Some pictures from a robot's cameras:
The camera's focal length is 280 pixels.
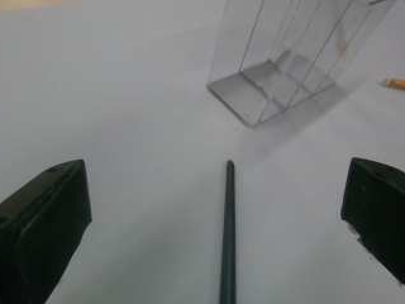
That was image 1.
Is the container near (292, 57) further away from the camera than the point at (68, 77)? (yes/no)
no
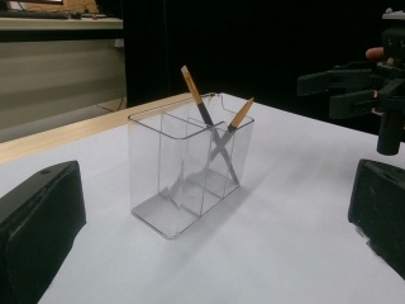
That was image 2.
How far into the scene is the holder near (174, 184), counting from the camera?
Close to 22.4 cm.
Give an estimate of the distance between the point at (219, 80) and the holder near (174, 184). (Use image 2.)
About 123.9 cm, straight-line.
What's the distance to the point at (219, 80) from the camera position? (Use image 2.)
139.5 cm or so.
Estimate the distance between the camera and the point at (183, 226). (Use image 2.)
Depth: 25.3 cm.
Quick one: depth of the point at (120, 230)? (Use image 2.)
It's roughly 25.0 cm from the lens.
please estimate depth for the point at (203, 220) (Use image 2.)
27.6 cm.
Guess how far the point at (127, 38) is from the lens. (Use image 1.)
26.1 cm or so.
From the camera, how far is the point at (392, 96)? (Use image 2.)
Maybe 26.3 cm.
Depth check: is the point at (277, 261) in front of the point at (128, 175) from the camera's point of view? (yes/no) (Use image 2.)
yes
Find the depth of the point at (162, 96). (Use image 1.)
22.1 cm.
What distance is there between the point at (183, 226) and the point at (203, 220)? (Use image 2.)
About 3.0 cm, straight-line.
